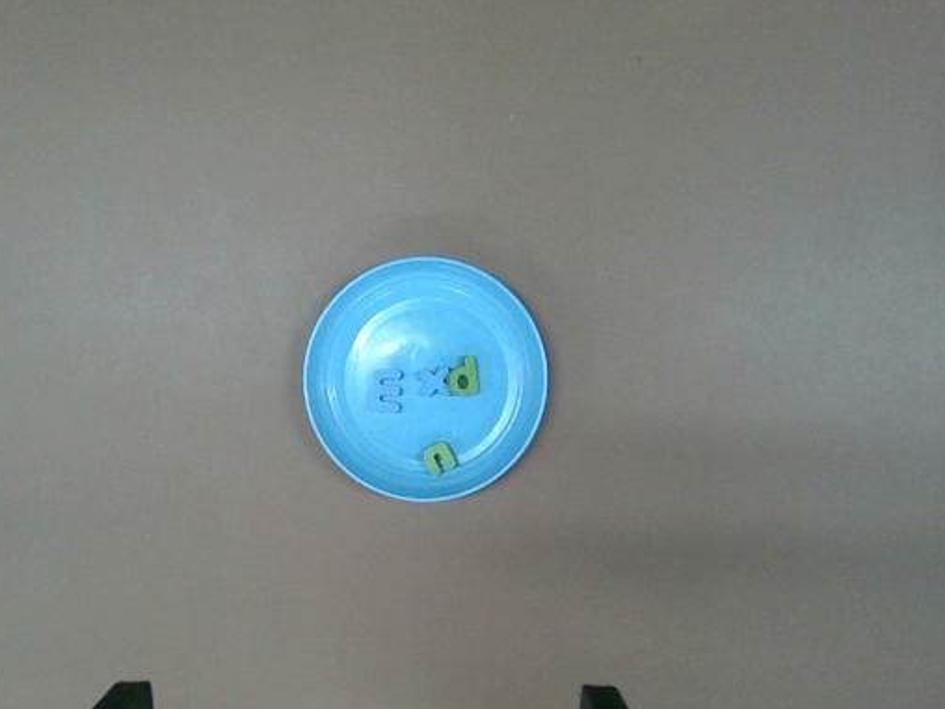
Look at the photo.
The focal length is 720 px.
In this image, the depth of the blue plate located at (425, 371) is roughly 60 cm.
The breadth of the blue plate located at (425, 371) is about 20 cm.
